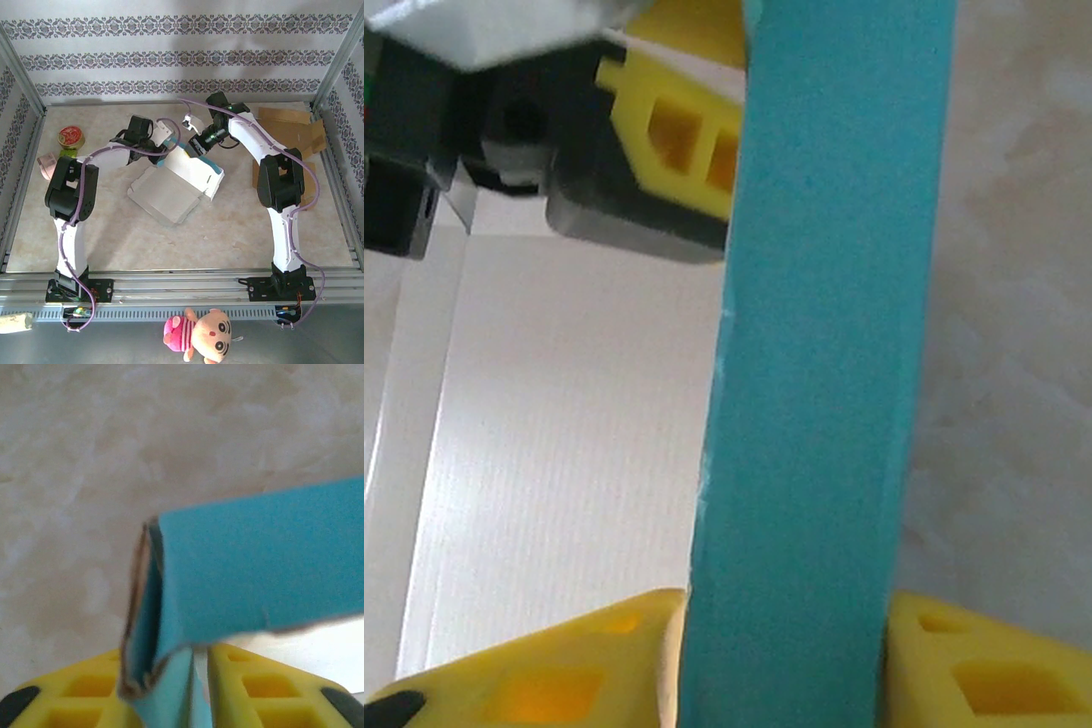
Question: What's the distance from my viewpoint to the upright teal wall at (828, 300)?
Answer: 0.082 meters

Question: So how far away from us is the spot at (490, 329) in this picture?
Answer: 0.276 meters

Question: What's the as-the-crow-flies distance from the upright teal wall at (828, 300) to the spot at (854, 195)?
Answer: 0.014 meters

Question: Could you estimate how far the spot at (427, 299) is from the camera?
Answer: 0.295 meters

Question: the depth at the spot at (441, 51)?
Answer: 0.092 meters

